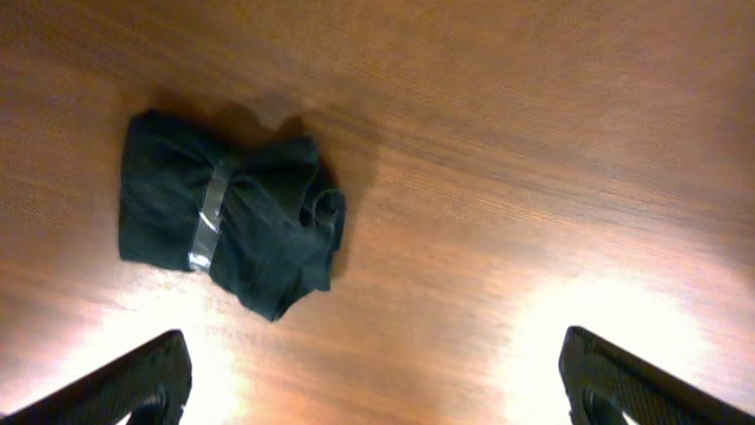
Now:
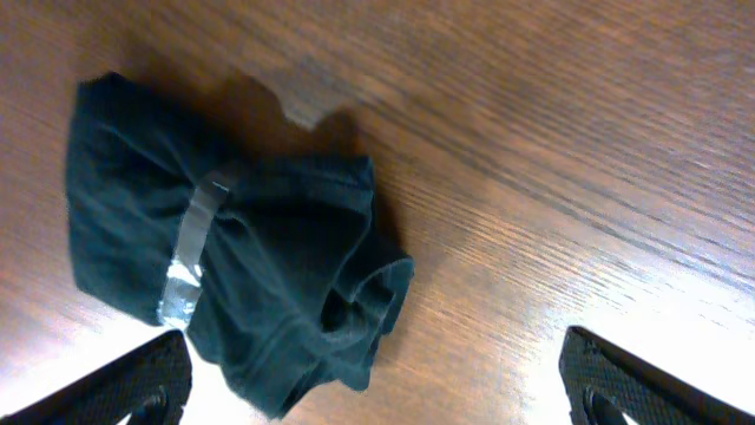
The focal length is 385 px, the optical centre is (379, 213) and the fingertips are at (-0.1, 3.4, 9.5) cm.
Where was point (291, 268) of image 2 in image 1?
[279, 196]
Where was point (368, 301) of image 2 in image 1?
[322, 216]
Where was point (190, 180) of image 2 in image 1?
[211, 163]
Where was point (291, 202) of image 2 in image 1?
[274, 165]
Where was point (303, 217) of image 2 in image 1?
[282, 171]
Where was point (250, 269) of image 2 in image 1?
[252, 208]
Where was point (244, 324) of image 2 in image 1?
[249, 250]
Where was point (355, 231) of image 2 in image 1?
[310, 173]
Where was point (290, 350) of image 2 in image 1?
[279, 263]
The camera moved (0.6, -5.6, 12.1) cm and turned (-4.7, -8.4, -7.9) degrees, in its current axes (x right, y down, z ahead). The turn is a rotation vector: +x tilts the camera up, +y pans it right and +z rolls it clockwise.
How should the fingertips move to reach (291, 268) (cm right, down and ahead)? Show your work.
Same point in image 1: (279, 196)
Lens distortion: small
Without the rotation = (279, 196) rotated by (4.7, 8.4, 7.9) degrees = (342, 156)
Shift in y = 156 - 268 = -112 px
Pixels from centre = 156 - 213 = -57 px
Depth = (focal length × move down - pixels from centre × move ahead) / shift = (385 × (-5.6) - (-57) × 12.1) / (-112) = (-2156 - (-689.7)) / (-112) = -1466.3 / (-112) = 13.1 cm
Right of the camera = (x - centre x) × depth / focal length = (291 - 379) × 13.1 / 385 = -3.0 cm
Down from the camera = (y - centre y) × depth / focal length = (268 - 213) × 13.1 / 385 = 1.9 cm
From the fingertips = (right, down, depth) - fingertips = (-3.0, 1.9, 13.1) - (-0.1, 3.4, 9.5) = (-2.9, -1.5, 3.6) cm
If I closed now, would that point be between the fingertips? no
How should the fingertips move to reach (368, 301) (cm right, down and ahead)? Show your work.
Same point in image 1: (322, 216)
Lens distortion: small
Without the rotation = (322, 216) rotated by (4.7, 8.4, 7.9) degrees = (381, 181)
Shift in y = 181 - 301 = -120 px
Pixels from centre = 181 - 213 = -32 px
Depth = (focal length × move down - pixels from centre × move ahead) / shift = (385 × (-5.6) - (-32) × 12.1) / (-120) = (-2156 - (-387.2)) / (-120) = -1768.8 / (-120) = 14.7 cm
Right of the camera = (x - centre x) × depth / focal length = (368 - 379) × 14.7 / 385 = -0.4 cm
Down from the camera = (y - centre y) × depth / focal length = (301 - 213) × 14.7 / 385 = 3.4 cm
From the fingertips = (right, down, depth) - fingertips = (-0.4, 3.4, 14.7) - (-0.1, 3.4, 9.5) = (-0.3, 0.0, 5.2) cm
If I closed now, would that point be between the fingertips? no
